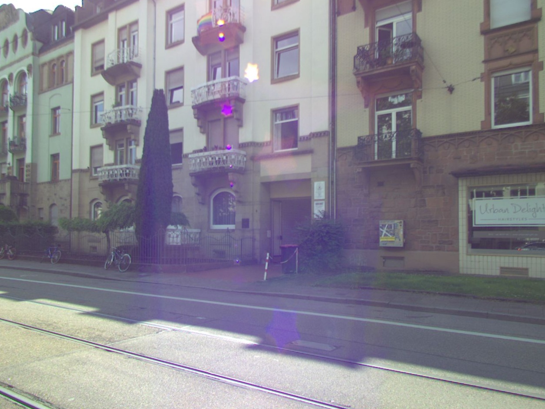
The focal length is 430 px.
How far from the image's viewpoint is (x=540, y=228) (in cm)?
1821

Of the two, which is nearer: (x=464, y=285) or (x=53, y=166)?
(x=464, y=285)

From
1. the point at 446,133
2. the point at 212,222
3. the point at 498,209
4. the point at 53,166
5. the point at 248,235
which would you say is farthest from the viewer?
the point at 53,166

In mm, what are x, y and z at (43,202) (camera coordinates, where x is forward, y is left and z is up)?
(31616, 17555, 168)

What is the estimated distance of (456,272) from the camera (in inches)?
645

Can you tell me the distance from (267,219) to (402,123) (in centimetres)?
869

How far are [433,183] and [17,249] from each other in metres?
22.9

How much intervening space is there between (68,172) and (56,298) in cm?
2276

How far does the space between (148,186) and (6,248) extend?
11284 mm

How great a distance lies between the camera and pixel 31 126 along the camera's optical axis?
106ft

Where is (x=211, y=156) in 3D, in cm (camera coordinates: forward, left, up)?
(2101, 300, 226)

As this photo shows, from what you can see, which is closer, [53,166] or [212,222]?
[212,222]

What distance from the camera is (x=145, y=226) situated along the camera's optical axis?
1729 cm

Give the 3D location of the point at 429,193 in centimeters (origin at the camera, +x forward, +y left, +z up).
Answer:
(1709, -590, 38)

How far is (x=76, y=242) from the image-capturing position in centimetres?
2860

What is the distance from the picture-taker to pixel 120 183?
81.8 ft

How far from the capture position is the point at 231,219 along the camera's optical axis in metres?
22.4

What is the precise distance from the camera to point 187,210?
23794 millimetres

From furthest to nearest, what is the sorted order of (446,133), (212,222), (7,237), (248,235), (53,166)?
(53,166)
(7,237)
(212,222)
(248,235)
(446,133)

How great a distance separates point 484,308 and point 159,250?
40.0 feet

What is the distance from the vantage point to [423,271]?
17.0 metres

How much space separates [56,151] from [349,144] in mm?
22893
